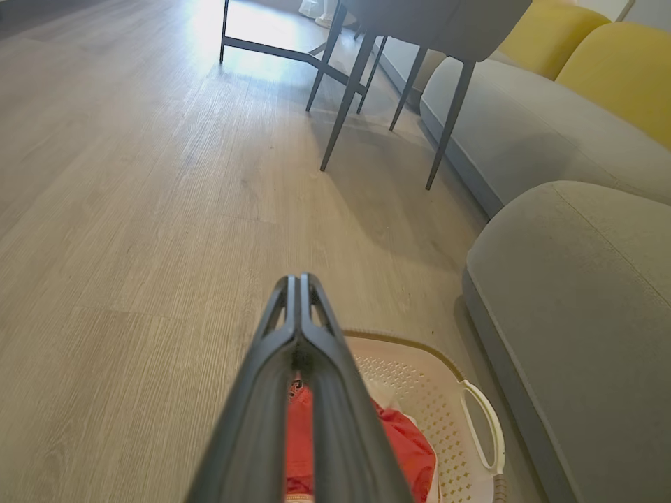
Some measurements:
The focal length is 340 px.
Need the closer of the point at (627, 406) and the point at (583, 337) to the camera. The point at (627, 406) is closer.
From this vantage point, how far off is the point at (486, 38)? It's roughly 90.9cm from the lens.
Give me the range from the camera to the point at (628, 108). That's 134.2cm.
Based on this photo, what's the distance between the point at (69, 164) and the point at (628, 108)? About 190.1cm apart.
How far from the camera would you say the point at (312, 40) is? Close to 238.8cm.
What's the camera depth reading for the point at (311, 76)? It's 181.3cm away.
